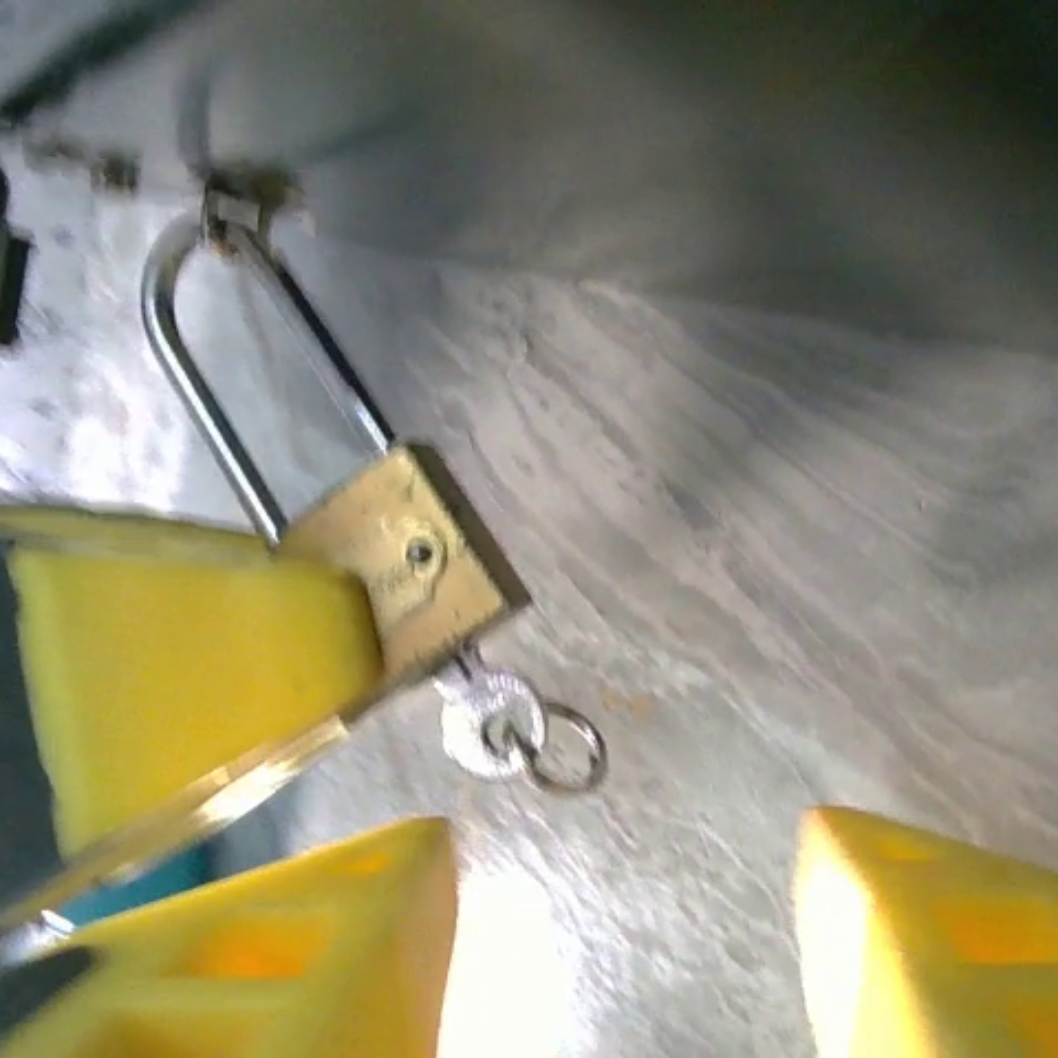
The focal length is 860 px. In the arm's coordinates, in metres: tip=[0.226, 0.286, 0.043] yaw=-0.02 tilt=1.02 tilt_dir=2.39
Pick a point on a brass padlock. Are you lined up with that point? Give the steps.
Brass padlock: pixel (417, 569)
Where the gripper would land, going straight down: (796, 823)
Gap right in the picture ≈ -0.022 m
Gap up in the picture ≈ 0.033 m
Picture right, in the arm's axes = (cos(yaw), sin(yaw)) = (cos(-0.02), sin(-0.02)) = (1.000, -0.020)
Picture up, in the arm's axes = (-sin(yaw), cos(yaw)) = (0.020, 1.000)
Move = gap right · picture right + gap up · picture up = -0.022 · (1.000, -0.020) + 0.033 · (0.020, 1.000) = (-0.021, 0.033) m
Goal = tip + move = (0.226, 0.286) + (-0.021, 0.033) = (0.205, 0.319) m
Distance to move = √((-0.021)² + 0.033²) = 0.039 m
Lined up (within 0.02 m)? 0.039 ≥ 0.02, so no
